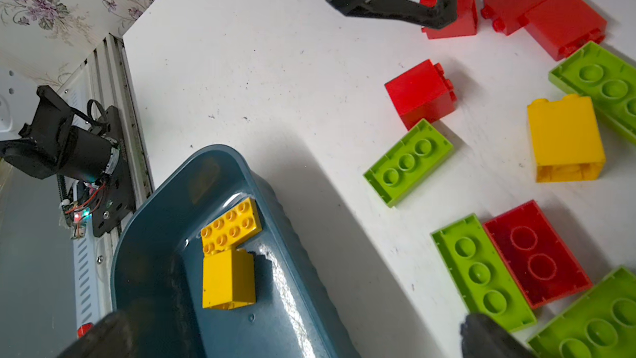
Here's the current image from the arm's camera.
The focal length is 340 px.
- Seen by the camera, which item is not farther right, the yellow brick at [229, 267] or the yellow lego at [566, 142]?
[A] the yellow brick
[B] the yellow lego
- [A]
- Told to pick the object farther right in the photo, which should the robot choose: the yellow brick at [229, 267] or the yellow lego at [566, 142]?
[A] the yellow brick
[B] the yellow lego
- [B]
